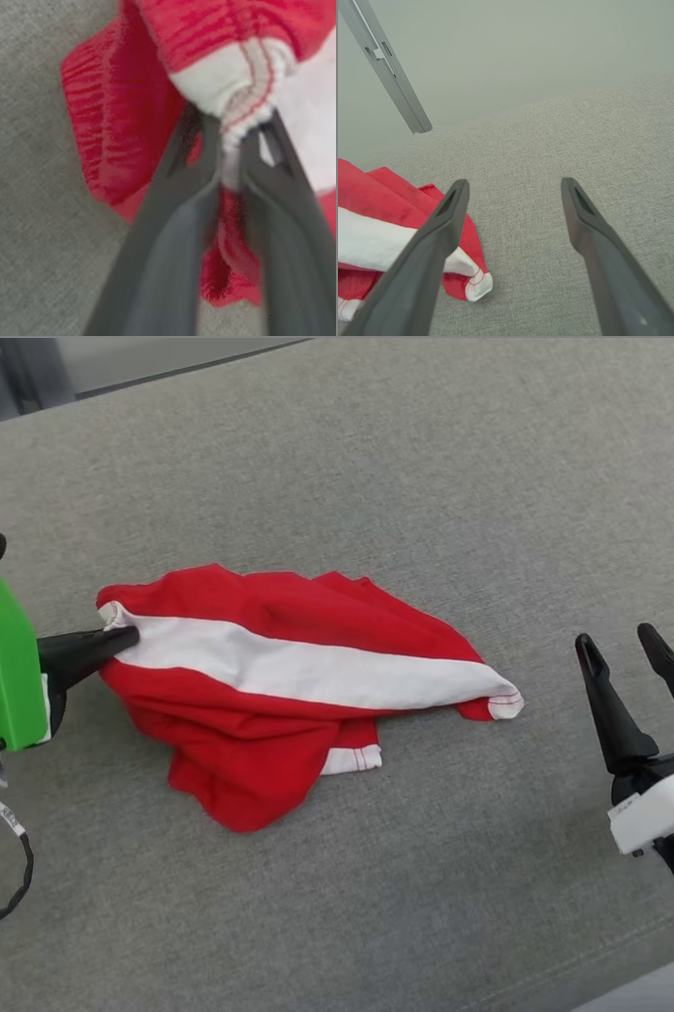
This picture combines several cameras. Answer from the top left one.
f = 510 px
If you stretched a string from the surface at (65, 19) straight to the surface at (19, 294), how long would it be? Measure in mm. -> 94
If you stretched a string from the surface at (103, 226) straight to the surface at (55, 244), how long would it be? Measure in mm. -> 17
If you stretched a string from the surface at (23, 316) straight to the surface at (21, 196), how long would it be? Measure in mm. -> 38
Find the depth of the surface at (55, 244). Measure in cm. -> 18.2
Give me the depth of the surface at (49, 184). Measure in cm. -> 18.0
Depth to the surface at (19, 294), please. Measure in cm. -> 17.7
